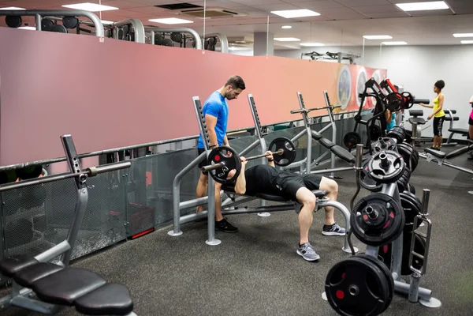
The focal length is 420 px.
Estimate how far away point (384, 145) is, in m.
3.719
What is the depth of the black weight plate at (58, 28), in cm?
399.8
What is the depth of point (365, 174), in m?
2.242
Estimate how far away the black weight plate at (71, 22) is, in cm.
427.0
